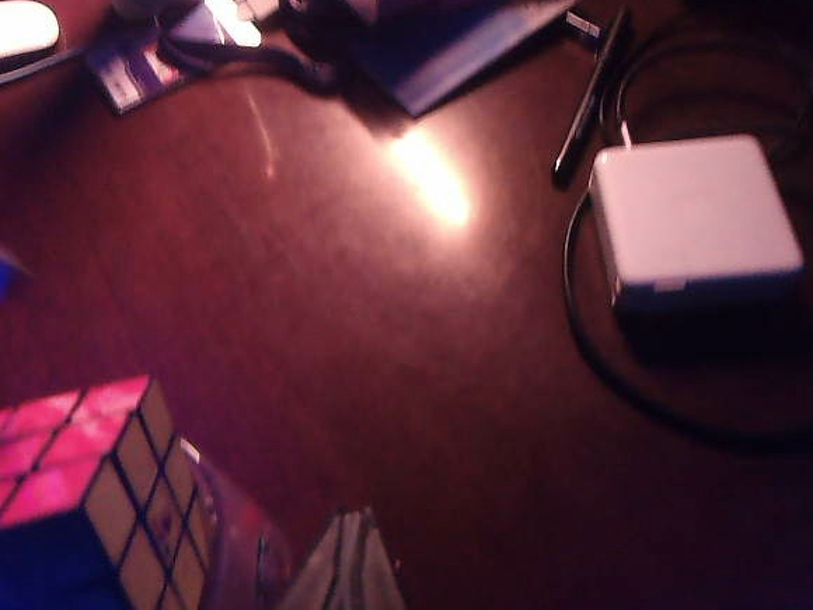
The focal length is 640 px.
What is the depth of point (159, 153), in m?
0.384
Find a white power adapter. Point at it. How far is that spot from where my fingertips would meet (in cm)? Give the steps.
Where the fingertips would meet: pixel (352, 519), depth ≈ 9.6 cm
White power adapter: pixel (694, 230), depth ≈ 28.8 cm
Forward = object depth - fingertip depth = 28.8 - 9.6 = 19.2 cm
Right of the fingertips ≈ 13.6 cm
Down from the fingertips ≈ -5.5 cm
Distance = sqrt(forward^2 + right^2 + down^2) = sqrt(19.2^2 + 13.6^2 + (-5.5)^2) = 24.2 cm
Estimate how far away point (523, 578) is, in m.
0.248
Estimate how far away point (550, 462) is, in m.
0.269
